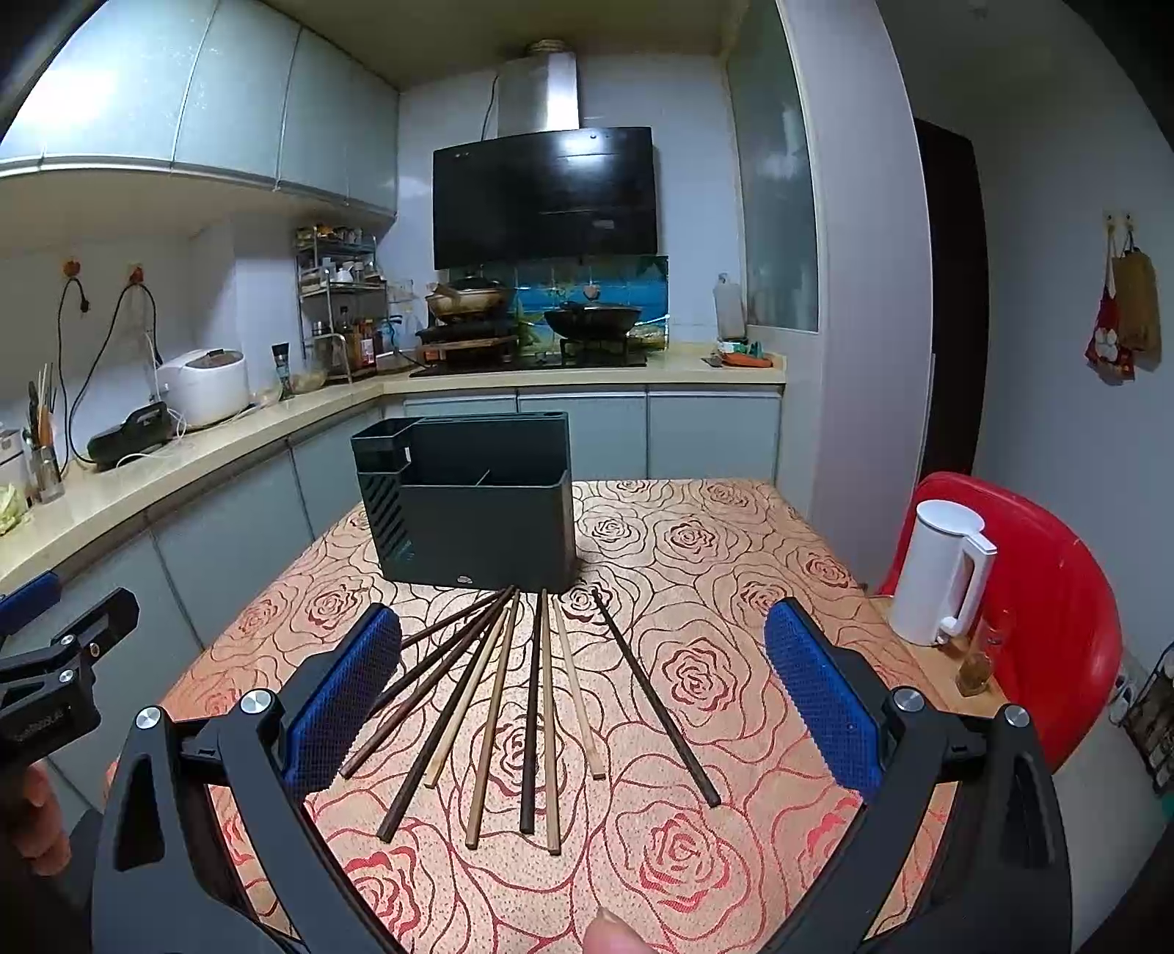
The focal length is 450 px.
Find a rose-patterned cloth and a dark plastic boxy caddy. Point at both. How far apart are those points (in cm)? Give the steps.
Rose-patterned cloth: pixel (690, 564), depth ~ 47.1 cm
Dark plastic boxy caddy: pixel (467, 501), depth ~ 40.5 cm
Gap in the image plane ~ 23.3 cm
Depth gap = 47.1 - 40.5 = 6.6 cm
Straight-line distance = sqrt(gap in the image plane**2 + depth gap**2) = sqrt(23.3**2 + 6.6**2) = 24.2 cm
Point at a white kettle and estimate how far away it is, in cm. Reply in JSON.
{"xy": [952, 558], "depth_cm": 52.2}
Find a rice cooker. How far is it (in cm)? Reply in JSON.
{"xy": [205, 382], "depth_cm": 85.3}
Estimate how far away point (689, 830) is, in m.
0.194
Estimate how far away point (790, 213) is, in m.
0.956
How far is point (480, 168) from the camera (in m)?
1.385
